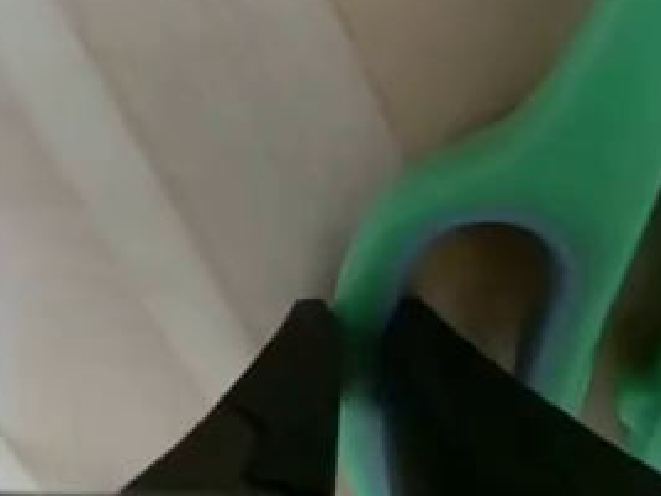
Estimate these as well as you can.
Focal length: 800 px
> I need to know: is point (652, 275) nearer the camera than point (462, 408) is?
No
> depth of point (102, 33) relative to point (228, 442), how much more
28 mm
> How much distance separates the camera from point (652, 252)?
94 mm
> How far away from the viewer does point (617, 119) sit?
81 mm
